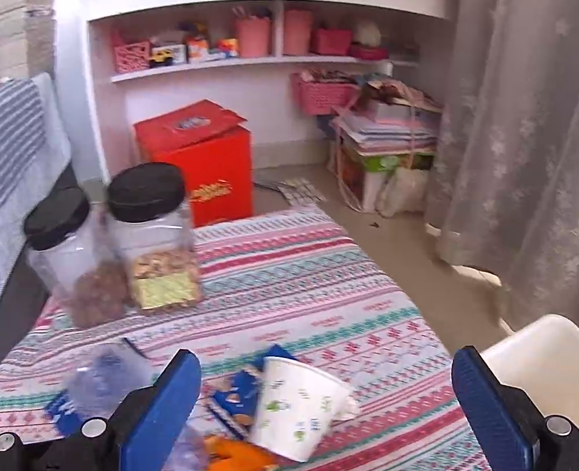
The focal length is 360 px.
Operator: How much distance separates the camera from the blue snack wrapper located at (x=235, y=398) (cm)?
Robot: 32.9 cm
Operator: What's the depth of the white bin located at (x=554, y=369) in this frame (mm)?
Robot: 424 mm
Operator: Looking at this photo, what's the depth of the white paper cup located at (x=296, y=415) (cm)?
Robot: 27.2 cm
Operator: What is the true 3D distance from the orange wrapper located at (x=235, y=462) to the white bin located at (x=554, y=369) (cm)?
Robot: 49.7 cm
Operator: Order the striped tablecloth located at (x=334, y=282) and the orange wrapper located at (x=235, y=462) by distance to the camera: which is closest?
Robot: The orange wrapper
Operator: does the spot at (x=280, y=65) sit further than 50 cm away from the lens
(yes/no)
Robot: Yes
